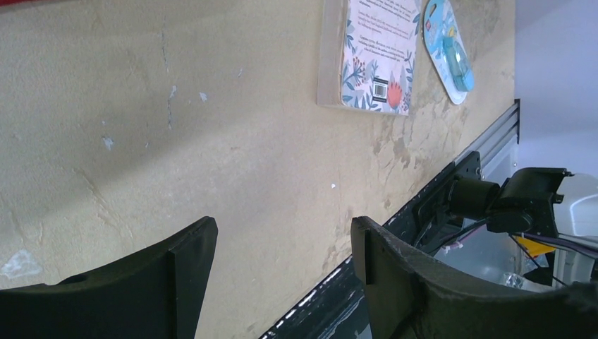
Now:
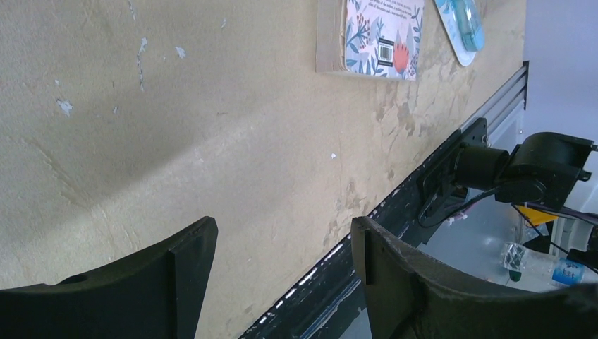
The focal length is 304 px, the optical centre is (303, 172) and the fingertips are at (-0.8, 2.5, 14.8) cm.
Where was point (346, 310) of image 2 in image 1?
[344, 332]
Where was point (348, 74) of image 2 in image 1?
[344, 108]
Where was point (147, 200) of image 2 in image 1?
[167, 222]
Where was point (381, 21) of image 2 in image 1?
[376, 63]
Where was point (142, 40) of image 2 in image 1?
[172, 88]
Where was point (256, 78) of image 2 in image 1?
[265, 117]
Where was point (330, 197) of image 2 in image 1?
[329, 224]
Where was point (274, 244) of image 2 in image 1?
[277, 266]
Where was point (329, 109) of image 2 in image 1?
[330, 143]
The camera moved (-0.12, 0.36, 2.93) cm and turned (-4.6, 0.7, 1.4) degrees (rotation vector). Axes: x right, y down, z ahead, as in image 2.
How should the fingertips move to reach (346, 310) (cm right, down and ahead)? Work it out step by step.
Match in image 1: (344, 332)
Lens distortion: small
Without the rotation = (344, 332) rotated by (4.6, -0.7, -1.4) degrees = (342, 301)
Shift in y = 301 - 310 = -9 px, too small to triangulate
Depth by eye ≈ 35.5 cm
Right of the camera = (x - centre x) × depth / focal length = (346 - 303) × 35.5 / 304 = 5.0 cm
Down from the camera = (y - centre y) × depth / focal length = (310 - 172) × 35.5 / 304 = 16.1 cm
Offset = (right, down, depth) - fingertips = (5.0, 16.1, 35.5) - (-0.8, 2.5, 14.8) = (5.8, 13.6, 20.7) cm
Between the fingers? no
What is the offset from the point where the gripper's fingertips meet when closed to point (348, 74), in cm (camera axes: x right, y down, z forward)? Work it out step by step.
Match in image 1: (344, 108)
Lens distortion: small
Without the rotation = (344, 108) rotated by (4.6, -0.7, -1.4) degrees = (339, 81)
Shift in x = 339 - 348 = -9 px, too small to triangulate
Depth by eye ≈ 26.0 cm
Right of the camera = (x - centre x) × depth / focal length = (348 - 303) × 26.0 / 304 = 3.8 cm
Down from the camera = (y - centre y) × depth / focal length = (74 - 172) × 26.0 / 304 = -8.4 cm
Offset = (right, down, depth) - fingertips = (3.8, -8.4, 26.0) - (-0.8, 2.5, 14.8) = (4.6, -10.9, 11.2) cm
Between the fingers? no
